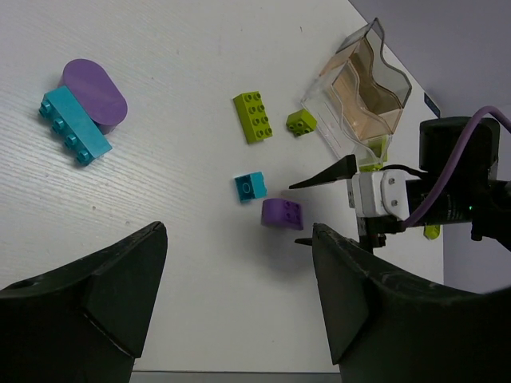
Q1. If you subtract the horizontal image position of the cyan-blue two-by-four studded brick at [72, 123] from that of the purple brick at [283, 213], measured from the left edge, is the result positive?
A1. Yes

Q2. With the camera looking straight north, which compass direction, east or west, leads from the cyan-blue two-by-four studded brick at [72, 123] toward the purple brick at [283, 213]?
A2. East

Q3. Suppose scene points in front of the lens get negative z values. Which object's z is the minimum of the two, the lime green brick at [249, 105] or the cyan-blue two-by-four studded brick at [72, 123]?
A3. The lime green brick

